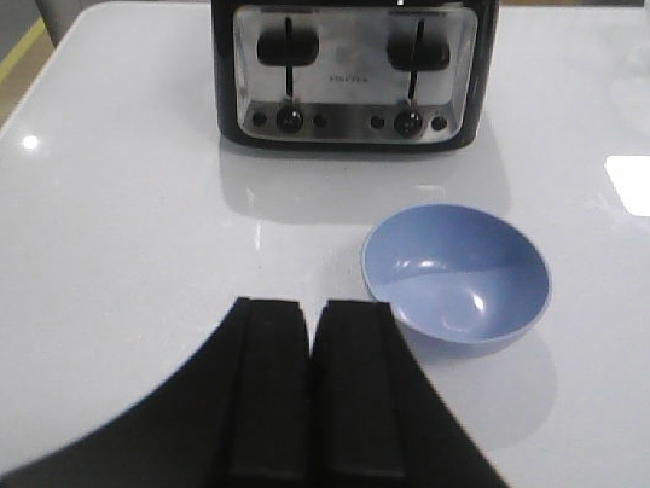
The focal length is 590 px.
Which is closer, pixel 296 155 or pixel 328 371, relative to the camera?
pixel 328 371

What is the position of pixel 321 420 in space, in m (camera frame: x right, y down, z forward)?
(0.000, 0.024, 0.084)

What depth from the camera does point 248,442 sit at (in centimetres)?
7.7

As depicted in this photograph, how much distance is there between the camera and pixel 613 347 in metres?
0.45

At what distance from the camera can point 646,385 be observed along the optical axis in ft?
1.42

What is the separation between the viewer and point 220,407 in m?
0.08

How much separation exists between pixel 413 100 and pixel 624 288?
0.24 m

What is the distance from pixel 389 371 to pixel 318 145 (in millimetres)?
502

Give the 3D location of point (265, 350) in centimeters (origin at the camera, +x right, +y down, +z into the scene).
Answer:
(-1.0, 1.7, 9.8)

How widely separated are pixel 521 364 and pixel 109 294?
321 millimetres

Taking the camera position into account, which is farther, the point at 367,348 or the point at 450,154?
the point at 450,154

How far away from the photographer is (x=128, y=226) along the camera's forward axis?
1.734 feet

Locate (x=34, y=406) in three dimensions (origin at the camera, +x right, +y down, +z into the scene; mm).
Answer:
(-198, 110, 411)

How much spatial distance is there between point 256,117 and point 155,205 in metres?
0.13

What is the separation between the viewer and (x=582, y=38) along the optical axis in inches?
30.74

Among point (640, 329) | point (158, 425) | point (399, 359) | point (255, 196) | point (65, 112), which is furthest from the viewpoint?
point (65, 112)

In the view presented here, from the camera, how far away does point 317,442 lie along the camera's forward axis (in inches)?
3.20

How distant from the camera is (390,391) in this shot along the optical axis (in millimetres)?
88

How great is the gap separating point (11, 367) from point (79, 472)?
1.384ft

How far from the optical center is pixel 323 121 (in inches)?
22.26

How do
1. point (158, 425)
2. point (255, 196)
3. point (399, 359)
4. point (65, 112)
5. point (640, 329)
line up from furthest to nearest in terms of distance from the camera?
point (65, 112) > point (255, 196) > point (640, 329) > point (399, 359) > point (158, 425)

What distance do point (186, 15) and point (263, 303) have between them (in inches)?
31.37

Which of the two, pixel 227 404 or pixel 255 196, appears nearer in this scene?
pixel 227 404
